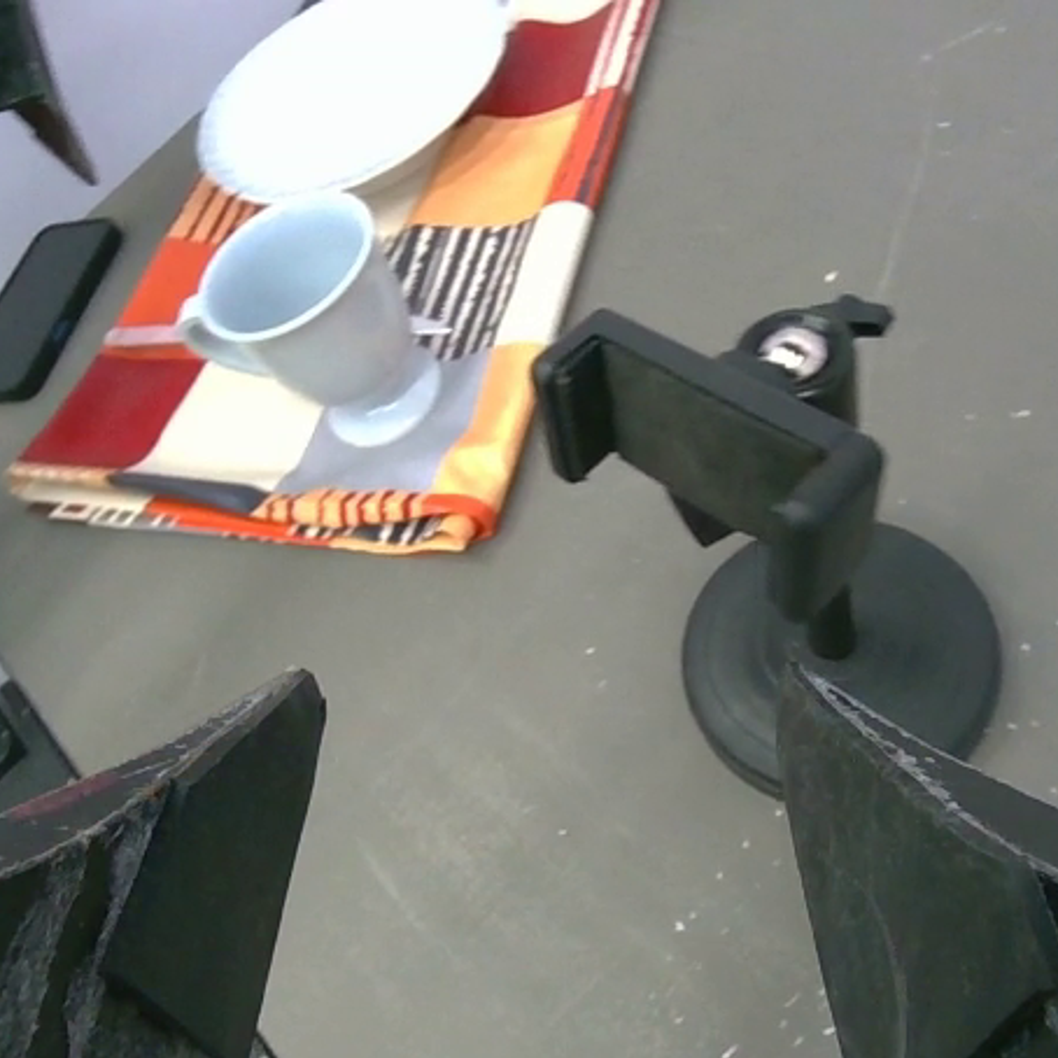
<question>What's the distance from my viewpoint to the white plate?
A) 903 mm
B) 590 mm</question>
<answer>B)</answer>
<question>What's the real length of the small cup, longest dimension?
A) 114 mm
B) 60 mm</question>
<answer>A)</answer>
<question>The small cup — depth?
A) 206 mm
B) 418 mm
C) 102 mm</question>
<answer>B)</answer>
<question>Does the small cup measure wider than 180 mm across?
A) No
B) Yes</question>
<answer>A)</answer>
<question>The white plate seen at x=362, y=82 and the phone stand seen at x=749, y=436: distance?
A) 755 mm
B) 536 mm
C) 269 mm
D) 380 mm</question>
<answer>B)</answer>
